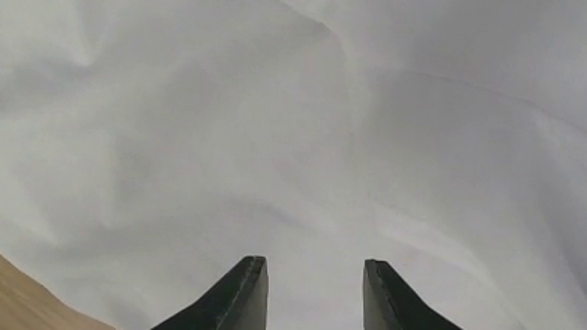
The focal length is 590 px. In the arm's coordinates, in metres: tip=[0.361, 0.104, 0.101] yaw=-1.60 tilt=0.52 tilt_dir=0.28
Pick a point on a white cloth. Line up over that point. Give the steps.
White cloth: at (497, 66)
Where the gripper would land: (354, 166)
Error right in the image ≈ 0.050 m
Error up in the image ≈ 0.040 m
Image right, in the arm's axes = (cos(yaw), sin(yaw)) = (cos(-1.60), sin(-1.60)) = (-0.029, -1.000)
Image up, in the arm's axes = (-sin(yaw), cos(yaw)) = (1.000, -0.029)
Move = error right * image right + error up * image up = 0.050 * (-0.029, -1.000) + 0.040 * (1.000, -0.029) = (0.039, -0.051) m
Target = tip + move = (0.361, 0.104) + (0.039, -0.051) = (0.400, 0.053) m
Distance to move = sqrt(0.039^2 + (-0.051)^2) = 0.064 m
Lined up before moving (within 0.02 m)? 0.064 >= 0.02, so no
